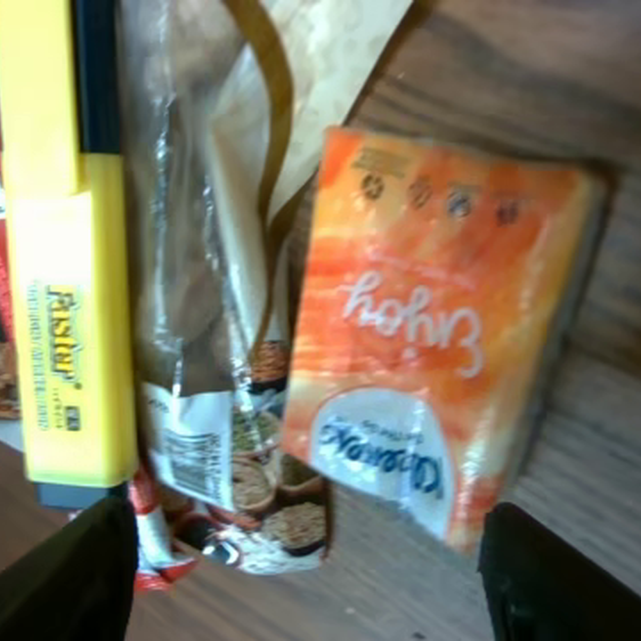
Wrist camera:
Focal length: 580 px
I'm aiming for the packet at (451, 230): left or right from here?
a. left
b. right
b. right
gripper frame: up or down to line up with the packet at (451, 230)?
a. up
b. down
a. up
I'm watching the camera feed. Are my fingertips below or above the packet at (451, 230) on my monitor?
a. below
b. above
a. below
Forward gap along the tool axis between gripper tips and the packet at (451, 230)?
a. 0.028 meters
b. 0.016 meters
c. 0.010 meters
a. 0.028 meters
